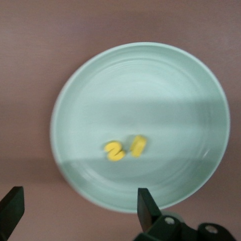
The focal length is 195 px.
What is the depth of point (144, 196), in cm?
13.2
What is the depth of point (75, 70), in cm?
22.8
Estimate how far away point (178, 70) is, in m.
0.21
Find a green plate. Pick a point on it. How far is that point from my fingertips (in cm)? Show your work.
Where the fingertips would meet: at (82, 192), depth ≈ 16.4 cm
Green plate: at (159, 85), depth ≈ 22.5 cm
Forward = object depth - fingertip depth = 22.5 - 16.4 = 6.1 cm
Right of the fingertips ≈ 8.5 cm
Down from the fingertips ≈ -10.1 cm
Distance = sqrt(forward^2 + right^2 + down^2) = sqrt(6.1^2 + 8.5^2 + (-10.1)^2) = 14.5 cm
